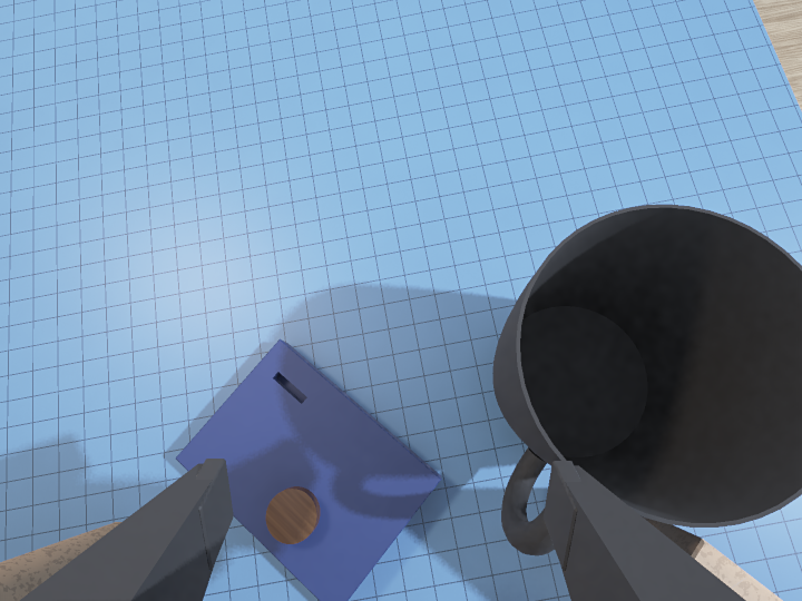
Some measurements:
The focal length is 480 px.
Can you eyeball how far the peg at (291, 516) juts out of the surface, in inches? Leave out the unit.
0.3

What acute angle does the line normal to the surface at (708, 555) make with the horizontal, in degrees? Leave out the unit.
89

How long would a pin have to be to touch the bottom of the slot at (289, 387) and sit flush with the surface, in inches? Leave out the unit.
0.3

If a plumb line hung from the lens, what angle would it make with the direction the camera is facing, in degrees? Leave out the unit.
14

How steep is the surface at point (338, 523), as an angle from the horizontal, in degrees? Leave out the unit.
0

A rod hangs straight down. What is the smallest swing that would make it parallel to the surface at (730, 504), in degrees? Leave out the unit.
1

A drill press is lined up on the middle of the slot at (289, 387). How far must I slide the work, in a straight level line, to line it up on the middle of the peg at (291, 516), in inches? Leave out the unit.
2.3

